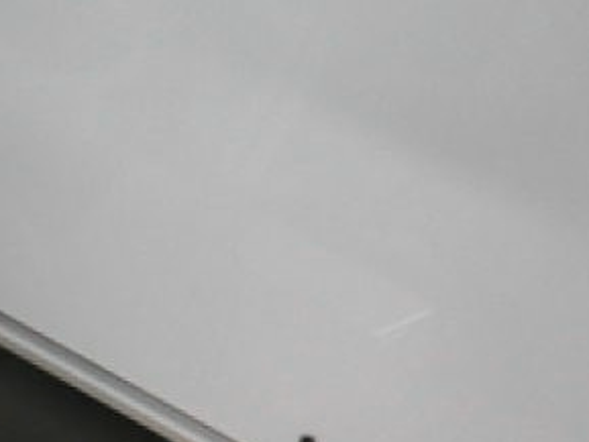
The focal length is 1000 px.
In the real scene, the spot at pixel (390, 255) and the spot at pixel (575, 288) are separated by 7.2 cm, point to point.
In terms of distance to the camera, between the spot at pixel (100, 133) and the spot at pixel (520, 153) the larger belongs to the spot at pixel (100, 133).
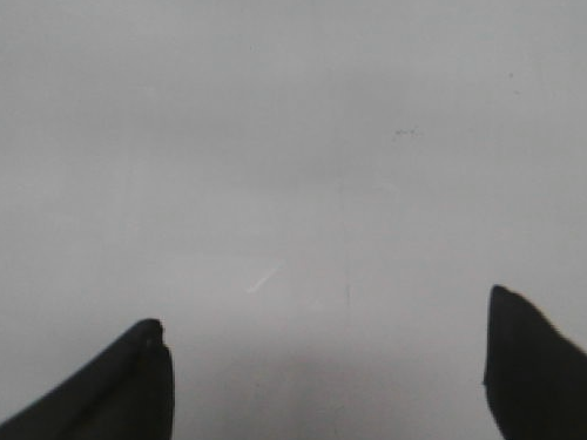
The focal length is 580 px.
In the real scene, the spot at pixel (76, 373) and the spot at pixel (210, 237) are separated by 21.9 cm, point to point.
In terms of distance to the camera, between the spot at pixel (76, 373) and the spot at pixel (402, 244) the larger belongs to the spot at pixel (402, 244).
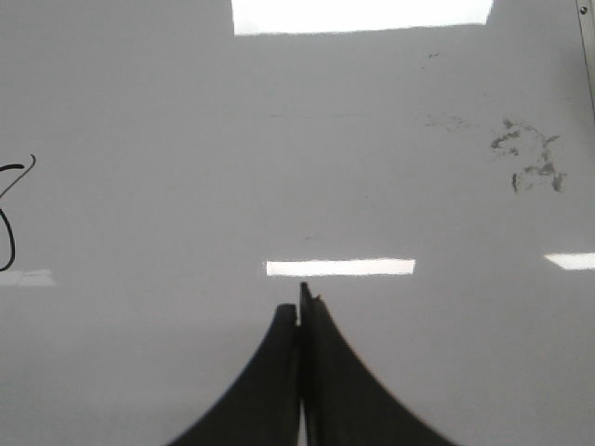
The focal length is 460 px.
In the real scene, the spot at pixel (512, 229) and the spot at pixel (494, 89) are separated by 10.9 cm, point to point.
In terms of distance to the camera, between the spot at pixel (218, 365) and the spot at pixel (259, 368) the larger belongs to the spot at pixel (218, 365).
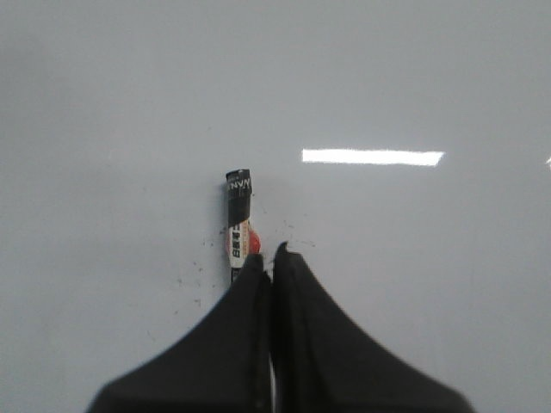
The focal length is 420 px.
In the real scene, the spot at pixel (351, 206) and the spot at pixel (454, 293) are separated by 12.0 cm, point to point.
